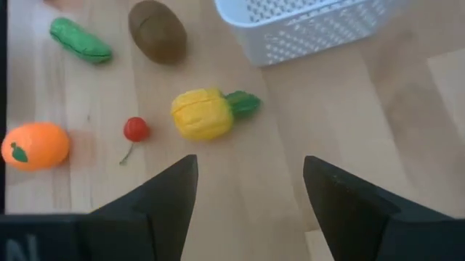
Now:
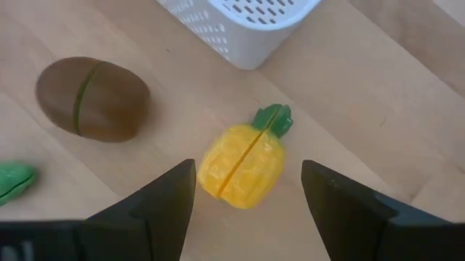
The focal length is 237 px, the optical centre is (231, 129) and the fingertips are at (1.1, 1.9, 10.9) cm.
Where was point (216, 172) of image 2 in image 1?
[179, 102]
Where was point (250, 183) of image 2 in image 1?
[191, 118]
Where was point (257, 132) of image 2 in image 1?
[219, 97]
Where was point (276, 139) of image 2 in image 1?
[229, 108]
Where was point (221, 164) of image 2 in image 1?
[185, 99]
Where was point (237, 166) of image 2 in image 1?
[191, 104]
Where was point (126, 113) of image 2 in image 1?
[164, 44]
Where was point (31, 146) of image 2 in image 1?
[118, 41]
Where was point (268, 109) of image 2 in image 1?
[243, 93]
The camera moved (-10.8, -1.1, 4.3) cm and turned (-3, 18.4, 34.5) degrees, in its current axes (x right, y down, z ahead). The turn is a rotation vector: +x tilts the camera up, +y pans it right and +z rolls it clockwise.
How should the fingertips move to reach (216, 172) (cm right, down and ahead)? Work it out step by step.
Same point in image 1: (179, 102)
Lens distortion: small
Without the rotation = (179, 102) rotated by (3, -18.4, -34.5) degrees = (83, 149)
Disparity in x = 83 − 216 = -133 px
Pixels from centre = 83 − 231 = -148 px
Depth = (focal length × move right − pixels from centre × move ahead) / disparity = (237 × (-10.8) − (-148) × 4.3) / (-133) = (-2559.6 − (-636.4)) / (-133) = -1923.2 / (-133) = 14.5 cm
Right of the camera = (x − centre x) × depth / focal length = (216 − 231) × 14.5 / 237 = -0.9 cm
Down from the camera = (y − centre y) × depth / focal length = (172 − 129) × 14.5 / 237 = 2.6 cm
From the fingertips = (right, down, depth) − fingertips = (-0.9, 2.6, 14.5) − (1.1, 1.9, 10.9) = (-2.0, 0.7, 3.6) cm
Is that point where the fingertips would close? no
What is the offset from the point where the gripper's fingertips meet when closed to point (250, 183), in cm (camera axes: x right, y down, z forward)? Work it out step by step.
Same point in image 1: (191, 118)
Lens distortion: small
Without the rotation = (191, 118) rotated by (3, -18.4, -34.5) degrees = (107, 156)
Disparity in x = 107 − 250 = -143 px
Pixels from centre = 107 − 231 = -124 px
Depth = (focal length × move right − pixels from centre × move ahead) / disparity = (237 × (-10.8) − (-124) × 4.3) / (-143) = (-2559.6 − (-533.2)) / (-143) = -2026.4 / (-143) = 14.2 cm
Right of the camera = (x − centre x) × depth / focal length = (250 − 231) × 14.2 / 237 = 1.1 cm
Down from the camera = (y − centre y) × depth / focal length = (183 − 129) × 14.2 / 237 = 3.2 cm
From the fingertips = (right, down, depth) − fingertips = (1.1, 3.2, 14.2) − (1.1, 1.9, 10.9) = (0.0, 1.3, 3.3) cm
Is that point where the fingertips would close? no
